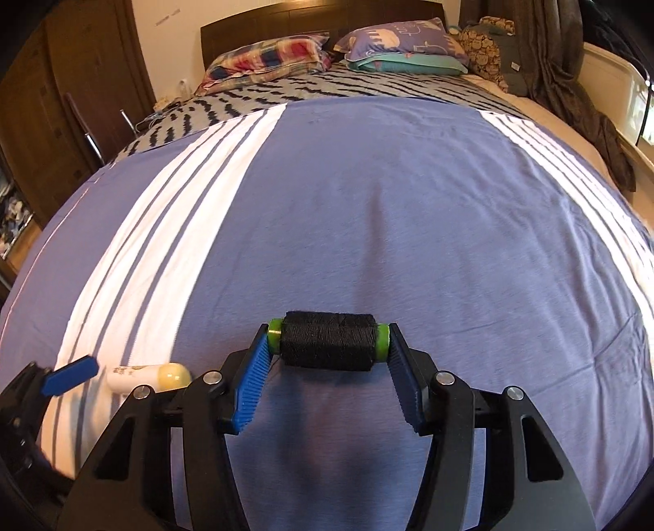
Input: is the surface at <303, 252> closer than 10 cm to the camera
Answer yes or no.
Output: no
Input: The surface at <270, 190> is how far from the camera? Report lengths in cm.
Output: 24.5
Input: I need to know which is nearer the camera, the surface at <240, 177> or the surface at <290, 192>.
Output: surface at <290, 192>
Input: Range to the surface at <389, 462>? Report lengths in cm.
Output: 9.0
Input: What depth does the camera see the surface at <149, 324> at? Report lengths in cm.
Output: 15.6
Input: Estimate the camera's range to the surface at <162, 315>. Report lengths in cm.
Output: 16.0
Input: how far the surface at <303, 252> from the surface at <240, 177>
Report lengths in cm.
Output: 16.0
